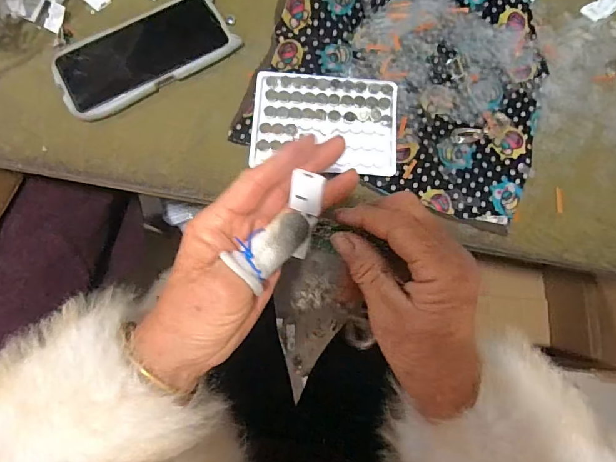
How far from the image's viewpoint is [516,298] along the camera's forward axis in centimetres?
115.4

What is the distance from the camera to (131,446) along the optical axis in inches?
9.01

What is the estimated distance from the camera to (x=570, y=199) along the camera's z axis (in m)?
0.39

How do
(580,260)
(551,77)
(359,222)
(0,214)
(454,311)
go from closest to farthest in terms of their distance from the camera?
(454,311)
(359,222)
(580,260)
(551,77)
(0,214)

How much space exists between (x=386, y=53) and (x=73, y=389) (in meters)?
0.38

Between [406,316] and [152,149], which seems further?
[152,149]

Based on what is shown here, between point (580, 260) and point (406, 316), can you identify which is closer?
point (406, 316)

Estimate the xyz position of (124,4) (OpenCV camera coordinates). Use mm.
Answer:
(-193, -239, 426)

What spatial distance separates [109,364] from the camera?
22.7cm

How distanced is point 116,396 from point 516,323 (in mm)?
1156

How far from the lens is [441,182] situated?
378 millimetres

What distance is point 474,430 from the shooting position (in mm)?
232

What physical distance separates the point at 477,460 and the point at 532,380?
0.06m

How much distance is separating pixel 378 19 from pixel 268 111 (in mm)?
156

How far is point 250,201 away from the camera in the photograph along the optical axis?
250 millimetres

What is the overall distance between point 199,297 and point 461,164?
0.27m

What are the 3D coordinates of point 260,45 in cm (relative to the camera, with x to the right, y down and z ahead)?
(-4.8, -18.8, 41.4)

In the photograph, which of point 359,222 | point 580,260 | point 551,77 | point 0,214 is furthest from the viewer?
point 0,214

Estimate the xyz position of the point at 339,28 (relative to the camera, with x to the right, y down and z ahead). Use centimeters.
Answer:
(3.1, -20.1, 40.5)

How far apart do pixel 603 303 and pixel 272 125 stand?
2.594ft

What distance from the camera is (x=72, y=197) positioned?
2.063ft

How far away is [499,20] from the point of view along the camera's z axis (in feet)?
1.36
